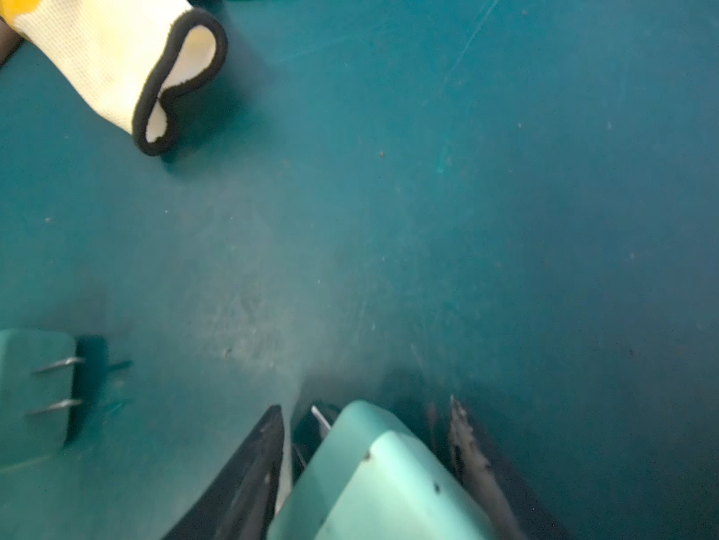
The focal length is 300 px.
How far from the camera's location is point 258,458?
0.082 metres

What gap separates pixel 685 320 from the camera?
0.098m

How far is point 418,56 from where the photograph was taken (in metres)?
0.143

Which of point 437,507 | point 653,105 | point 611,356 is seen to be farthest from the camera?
point 653,105

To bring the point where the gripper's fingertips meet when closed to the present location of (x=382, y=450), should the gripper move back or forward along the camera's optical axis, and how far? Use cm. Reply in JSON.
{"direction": "back", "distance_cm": 2.3}

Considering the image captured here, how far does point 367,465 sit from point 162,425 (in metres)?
0.083

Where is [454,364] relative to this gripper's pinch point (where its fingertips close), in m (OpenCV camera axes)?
(0.027, -0.018, 0.007)

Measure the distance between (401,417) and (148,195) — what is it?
144mm

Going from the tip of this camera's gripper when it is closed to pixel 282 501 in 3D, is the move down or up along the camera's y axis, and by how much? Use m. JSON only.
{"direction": "down", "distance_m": 0.020}

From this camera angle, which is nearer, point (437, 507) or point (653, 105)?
point (437, 507)

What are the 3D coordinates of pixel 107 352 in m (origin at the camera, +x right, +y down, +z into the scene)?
(-0.101, 0.030, 0.121)

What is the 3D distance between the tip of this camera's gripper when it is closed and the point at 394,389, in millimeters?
14

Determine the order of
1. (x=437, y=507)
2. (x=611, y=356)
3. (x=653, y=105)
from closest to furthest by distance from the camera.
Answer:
(x=437, y=507) → (x=611, y=356) → (x=653, y=105)

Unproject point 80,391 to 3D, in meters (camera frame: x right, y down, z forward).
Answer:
(-0.108, 0.044, 0.118)

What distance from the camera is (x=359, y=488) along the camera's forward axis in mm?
72

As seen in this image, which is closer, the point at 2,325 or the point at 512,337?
the point at 512,337

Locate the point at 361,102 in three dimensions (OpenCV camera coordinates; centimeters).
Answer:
(0.1, -7.4, 14.0)

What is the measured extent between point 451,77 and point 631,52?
7.6cm

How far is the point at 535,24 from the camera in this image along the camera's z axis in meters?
0.139

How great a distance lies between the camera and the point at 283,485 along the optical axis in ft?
0.327

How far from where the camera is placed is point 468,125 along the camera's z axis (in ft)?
0.421

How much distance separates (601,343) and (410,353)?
61 millimetres

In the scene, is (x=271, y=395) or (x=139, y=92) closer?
(x=271, y=395)

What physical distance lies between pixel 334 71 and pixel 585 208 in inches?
4.92

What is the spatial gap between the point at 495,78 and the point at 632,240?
83 millimetres

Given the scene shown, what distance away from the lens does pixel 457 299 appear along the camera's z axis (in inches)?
4.29

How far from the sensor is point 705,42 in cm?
12.4
